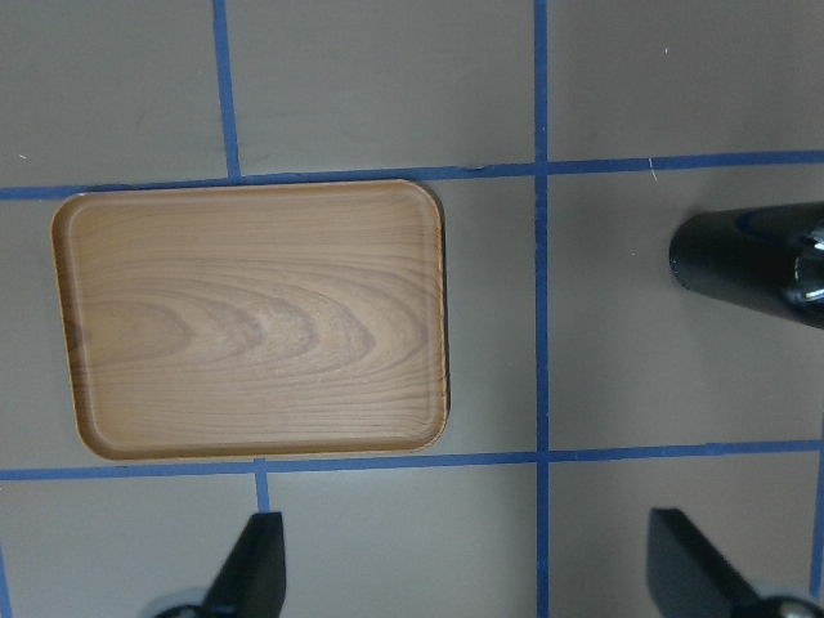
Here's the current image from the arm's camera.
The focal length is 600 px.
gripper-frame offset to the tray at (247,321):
left 15 cm / up 1 cm / forward 33 cm
